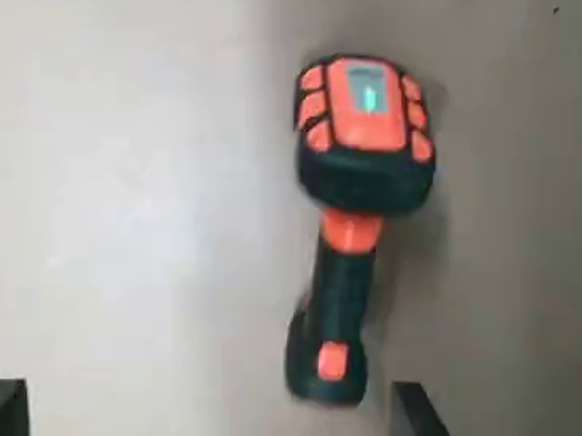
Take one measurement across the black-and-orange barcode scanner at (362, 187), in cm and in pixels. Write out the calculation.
True size ≈ 19.6 cm
Opposite edges: (356, 403), (367, 56)
Size in the image = sqrt((367 - 356)^2 + (403 - 56)^2) = 347 px
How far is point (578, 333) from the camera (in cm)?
41.3
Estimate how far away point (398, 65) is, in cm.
36.1
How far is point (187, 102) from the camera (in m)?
0.38
